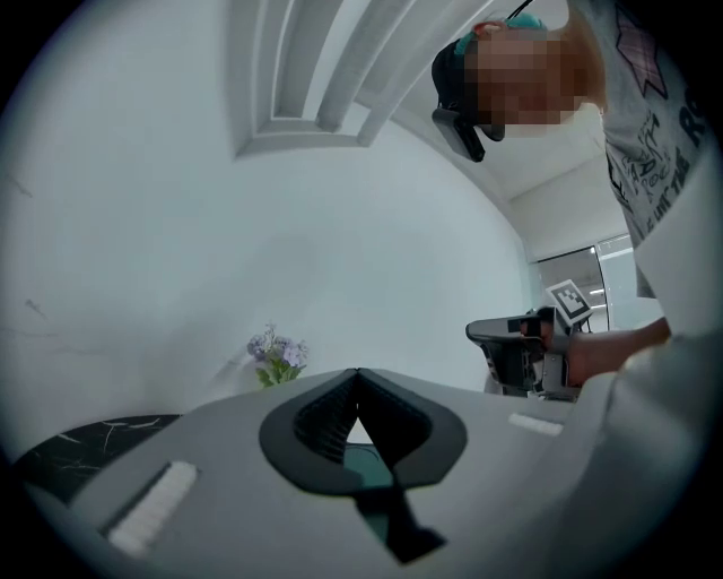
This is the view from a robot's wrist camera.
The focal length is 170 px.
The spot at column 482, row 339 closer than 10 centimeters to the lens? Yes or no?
no

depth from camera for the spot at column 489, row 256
about 110.5 centimeters

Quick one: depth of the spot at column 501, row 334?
about 18.8 centimeters

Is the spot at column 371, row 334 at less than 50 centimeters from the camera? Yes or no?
no

